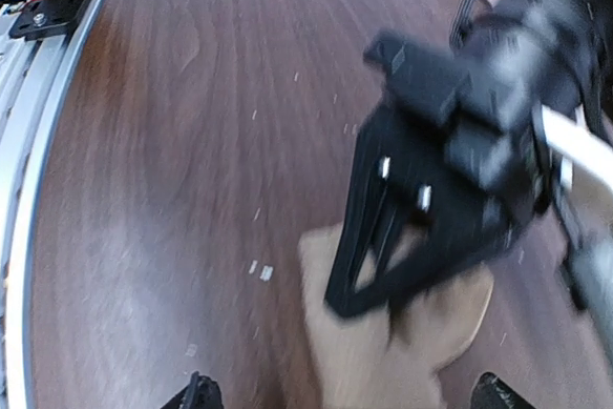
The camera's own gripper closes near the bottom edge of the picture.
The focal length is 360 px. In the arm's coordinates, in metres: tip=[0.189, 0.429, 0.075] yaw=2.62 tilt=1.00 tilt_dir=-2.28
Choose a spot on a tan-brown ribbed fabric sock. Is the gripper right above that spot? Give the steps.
Tan-brown ribbed fabric sock: pixel (375, 369)
Where the gripper would land: (307, 401)
Error right in the picture ≈ 0.031 m
Error up in the picture ≈ 0.016 m
Picture right, in the arm's axes = (cos(yaw), sin(yaw)) = (cos(2.62), sin(2.62)) = (-0.867, 0.498)
Picture up, in the arm's axes = (-sin(yaw), cos(yaw)) = (-0.498, -0.867)
Move = error right × picture right + error up × picture up = 0.031 × (-0.867, 0.498) + 0.016 × (-0.498, -0.867) = (-0.035, 0.002) m
Target = tip + move = (0.189, 0.429) + (-0.035, 0.002) = (0.154, 0.431) m
Length of the move = √((-0.035)² + 0.002²) = 0.035 m
Lined up (within 0.02 m)? 0.035 ≥ 0.02, so no
